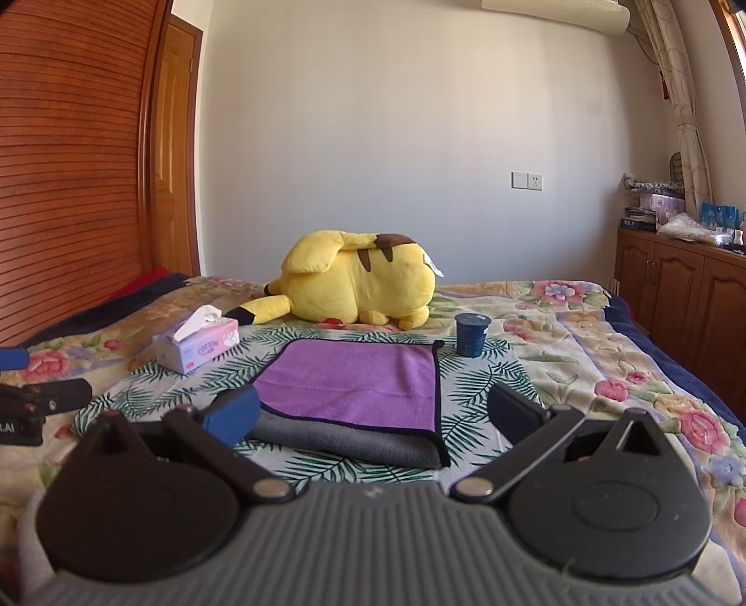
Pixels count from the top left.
(1) Toward which side of the frame must the dark blue cup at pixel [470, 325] be moved to get to the tissue box at pixel [182, 356]? Say left or right.
Solution: left
(2) Relative to the tissue box at pixel [182, 356], which way is the yellow plush toy in the photo: right or left?
Solution: right
(3) In the photo, is the yellow plush toy further right or further left than the leaf-print cloth at pixel [146, 394]?
Solution: right
